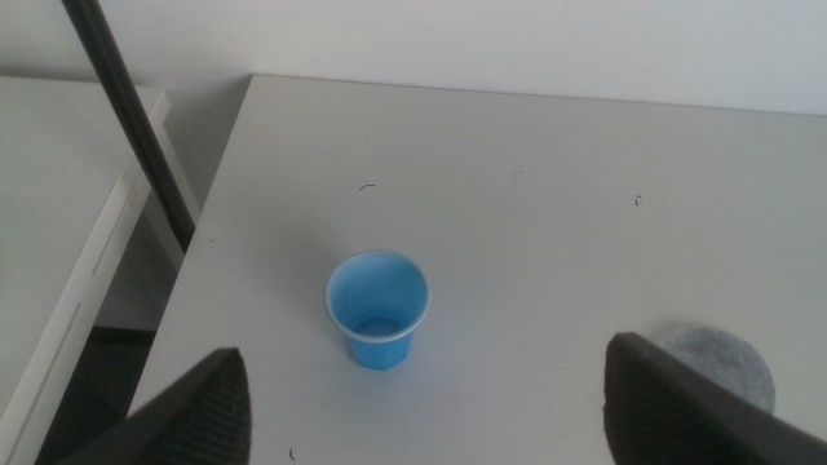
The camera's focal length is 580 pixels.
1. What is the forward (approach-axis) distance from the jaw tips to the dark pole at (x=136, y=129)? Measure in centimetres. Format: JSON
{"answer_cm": 32.3}
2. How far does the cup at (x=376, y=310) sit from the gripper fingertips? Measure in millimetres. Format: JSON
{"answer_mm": 351}
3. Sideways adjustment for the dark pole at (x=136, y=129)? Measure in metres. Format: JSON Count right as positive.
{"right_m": -0.203}
